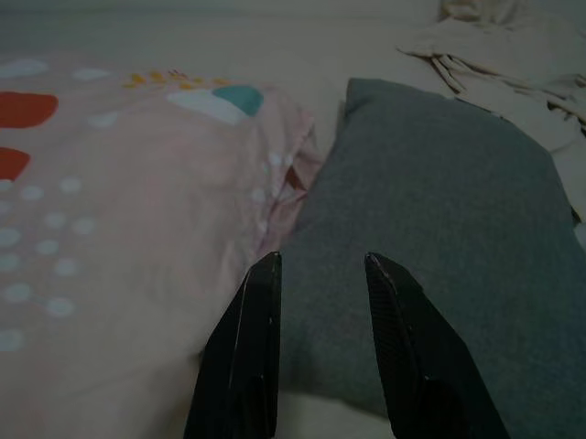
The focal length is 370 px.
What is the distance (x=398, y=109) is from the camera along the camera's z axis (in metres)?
0.402

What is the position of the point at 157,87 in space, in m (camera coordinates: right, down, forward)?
(-0.127, -0.126, 0.352)

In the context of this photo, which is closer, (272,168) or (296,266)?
(296,266)

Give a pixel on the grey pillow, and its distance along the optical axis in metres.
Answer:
(439, 210), 0.293 metres

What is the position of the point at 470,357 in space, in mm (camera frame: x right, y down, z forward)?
(34, 26, 71)

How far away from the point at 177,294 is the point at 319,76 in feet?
1.753

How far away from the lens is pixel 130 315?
23.1cm

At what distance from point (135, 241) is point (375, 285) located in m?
0.198

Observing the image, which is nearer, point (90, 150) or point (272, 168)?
point (90, 150)

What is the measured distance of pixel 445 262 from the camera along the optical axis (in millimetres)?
263

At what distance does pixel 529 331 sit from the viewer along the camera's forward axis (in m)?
0.234

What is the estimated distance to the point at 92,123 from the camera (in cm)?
30.0

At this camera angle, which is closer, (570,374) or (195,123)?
(570,374)

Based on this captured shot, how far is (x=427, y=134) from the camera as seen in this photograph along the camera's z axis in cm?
36.4

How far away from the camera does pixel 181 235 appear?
0.889 ft

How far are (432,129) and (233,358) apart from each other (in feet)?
1.170

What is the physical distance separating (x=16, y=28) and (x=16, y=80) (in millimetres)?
661

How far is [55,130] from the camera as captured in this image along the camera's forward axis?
29.3 centimetres
